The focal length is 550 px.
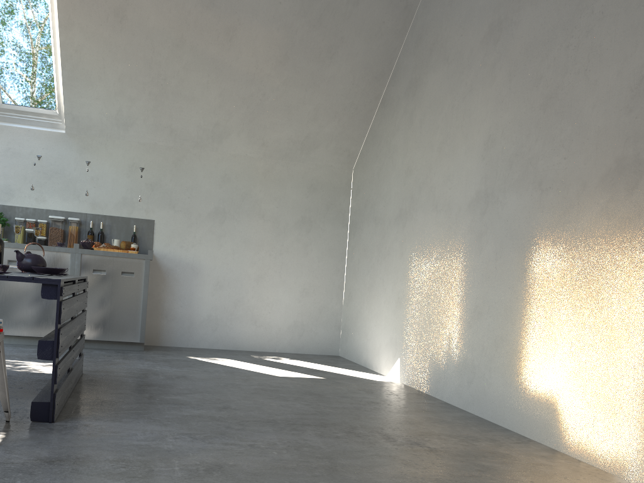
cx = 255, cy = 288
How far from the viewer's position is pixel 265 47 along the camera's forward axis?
567 cm

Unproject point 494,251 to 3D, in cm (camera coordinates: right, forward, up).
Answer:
(176, 403, 27)

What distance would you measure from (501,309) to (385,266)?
6.53 ft

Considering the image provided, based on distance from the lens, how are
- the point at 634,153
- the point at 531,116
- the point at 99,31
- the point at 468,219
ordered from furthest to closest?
the point at 99,31 → the point at 468,219 → the point at 531,116 → the point at 634,153

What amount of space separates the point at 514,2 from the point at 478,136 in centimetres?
95

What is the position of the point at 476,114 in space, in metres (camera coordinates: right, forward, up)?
(1.78, 4.37, 1.38)

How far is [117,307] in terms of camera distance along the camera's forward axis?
19.3ft

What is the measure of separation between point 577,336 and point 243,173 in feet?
14.1

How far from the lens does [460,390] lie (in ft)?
14.2

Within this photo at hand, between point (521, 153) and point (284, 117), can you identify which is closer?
point (521, 153)

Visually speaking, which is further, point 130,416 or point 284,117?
point 284,117

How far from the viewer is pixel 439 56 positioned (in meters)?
5.00

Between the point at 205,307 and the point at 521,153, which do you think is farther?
the point at 205,307

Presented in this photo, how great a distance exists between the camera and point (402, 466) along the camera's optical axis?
109 inches

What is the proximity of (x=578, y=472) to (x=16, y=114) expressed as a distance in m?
6.16

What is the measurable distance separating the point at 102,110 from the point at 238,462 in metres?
4.69

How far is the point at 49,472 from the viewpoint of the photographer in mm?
2308

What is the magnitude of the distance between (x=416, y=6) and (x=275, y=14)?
1.41m

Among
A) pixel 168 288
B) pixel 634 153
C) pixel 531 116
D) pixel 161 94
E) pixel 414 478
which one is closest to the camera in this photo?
pixel 414 478

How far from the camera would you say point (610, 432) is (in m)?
2.95

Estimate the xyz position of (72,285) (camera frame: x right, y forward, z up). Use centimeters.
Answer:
(-113, 343, 2)

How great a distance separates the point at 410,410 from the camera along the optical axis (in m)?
4.10

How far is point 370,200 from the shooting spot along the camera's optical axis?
6.31 metres
